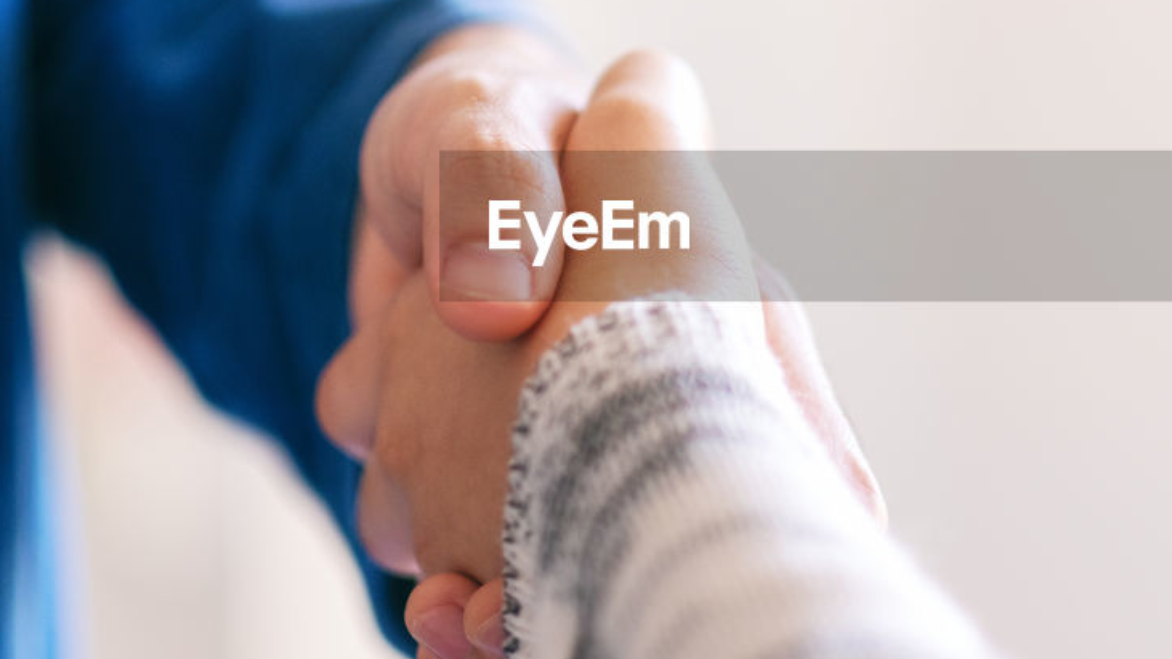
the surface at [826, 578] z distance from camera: 0.417 metres.
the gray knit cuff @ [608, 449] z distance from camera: 0.465 metres.
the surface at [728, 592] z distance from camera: 0.418 metres.
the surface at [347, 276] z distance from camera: 0.658 metres.
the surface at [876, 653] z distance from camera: 0.401 metres.
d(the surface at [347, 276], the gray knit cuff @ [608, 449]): 0.220 metres.
